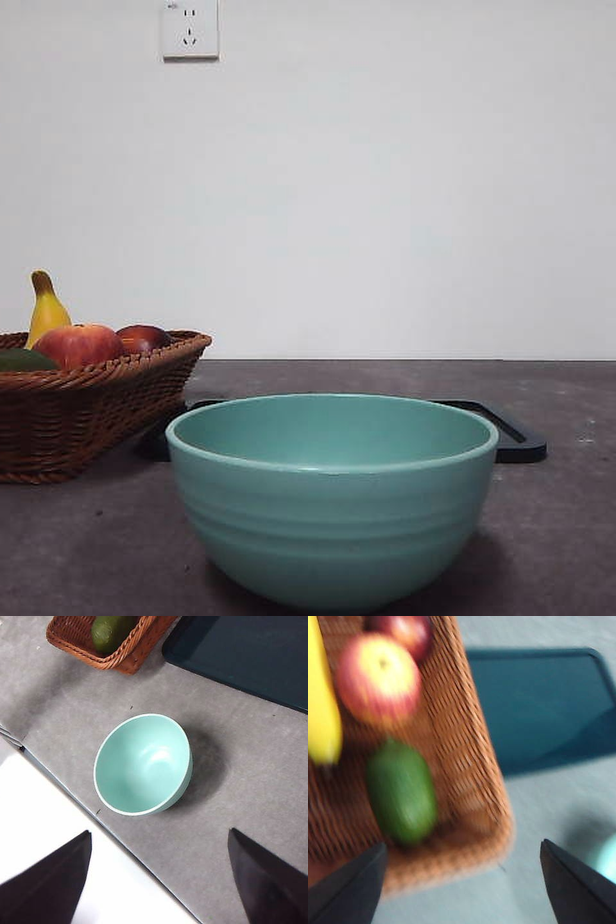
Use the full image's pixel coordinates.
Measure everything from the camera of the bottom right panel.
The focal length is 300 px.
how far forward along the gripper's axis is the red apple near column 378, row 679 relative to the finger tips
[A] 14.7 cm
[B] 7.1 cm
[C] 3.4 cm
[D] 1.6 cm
[A]
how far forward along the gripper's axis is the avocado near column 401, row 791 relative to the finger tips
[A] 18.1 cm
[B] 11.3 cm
[B]
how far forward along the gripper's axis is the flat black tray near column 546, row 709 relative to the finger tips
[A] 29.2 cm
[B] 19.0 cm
[A]
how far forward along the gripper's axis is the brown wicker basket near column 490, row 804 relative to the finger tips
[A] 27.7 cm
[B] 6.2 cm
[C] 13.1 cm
[C]
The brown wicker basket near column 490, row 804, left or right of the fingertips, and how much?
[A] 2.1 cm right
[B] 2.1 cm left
[A]
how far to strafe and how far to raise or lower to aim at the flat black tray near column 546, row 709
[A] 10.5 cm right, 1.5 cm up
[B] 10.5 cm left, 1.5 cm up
[A]
